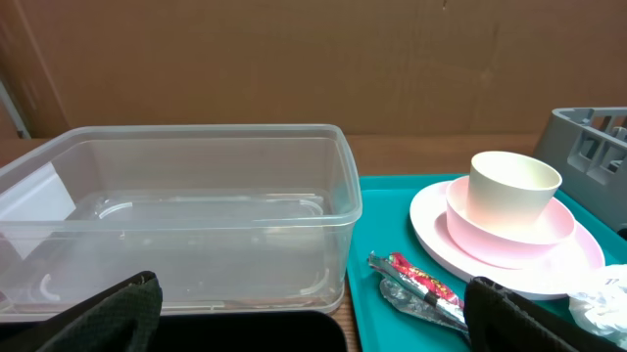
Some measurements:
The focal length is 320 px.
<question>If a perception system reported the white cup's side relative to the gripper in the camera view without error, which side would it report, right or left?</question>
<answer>Right</answer>
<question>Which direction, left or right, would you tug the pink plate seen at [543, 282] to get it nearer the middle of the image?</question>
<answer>Left</answer>
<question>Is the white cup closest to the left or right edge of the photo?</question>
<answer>Right</answer>
